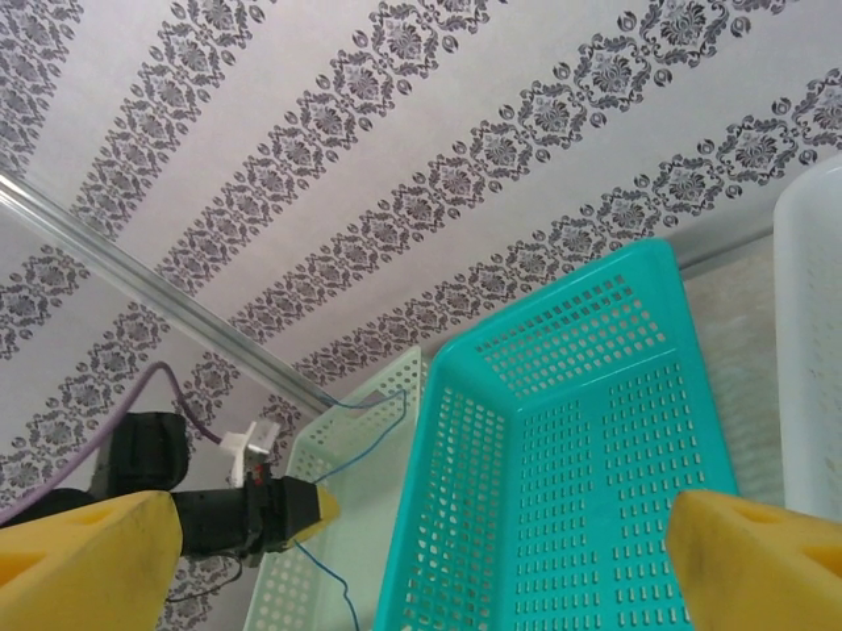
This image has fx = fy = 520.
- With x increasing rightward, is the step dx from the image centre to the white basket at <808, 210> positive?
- yes
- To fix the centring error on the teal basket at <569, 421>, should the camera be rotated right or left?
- right
